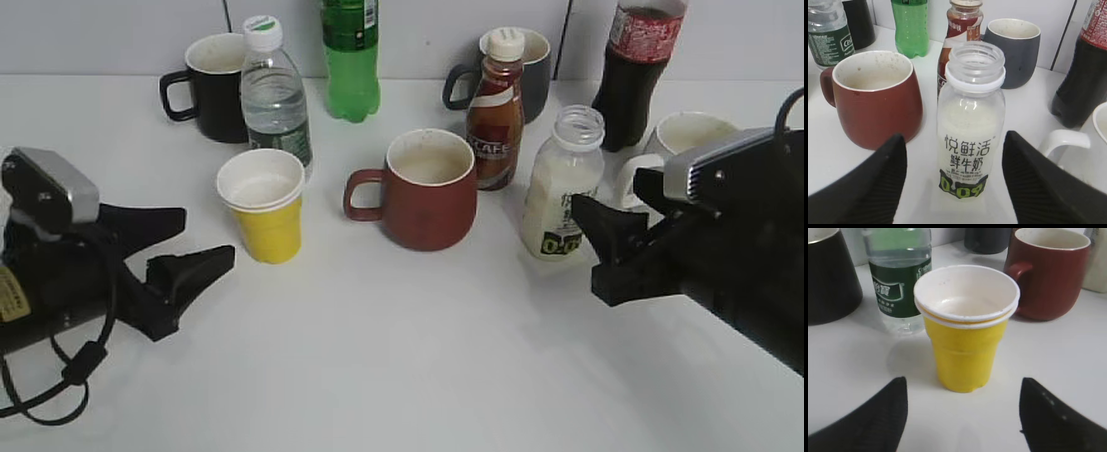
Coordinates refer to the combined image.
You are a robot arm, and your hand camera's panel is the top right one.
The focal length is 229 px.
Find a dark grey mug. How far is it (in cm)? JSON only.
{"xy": [1013, 52], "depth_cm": 31.1}
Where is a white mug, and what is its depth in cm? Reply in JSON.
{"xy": [1062, 140], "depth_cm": 18.6}
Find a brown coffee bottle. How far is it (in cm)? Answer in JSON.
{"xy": [962, 32], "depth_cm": 22.8}
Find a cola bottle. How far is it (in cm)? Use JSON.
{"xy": [1083, 70], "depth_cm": 25.3}
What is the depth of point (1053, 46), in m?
0.388
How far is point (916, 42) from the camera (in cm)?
40.3
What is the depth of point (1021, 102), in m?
0.331
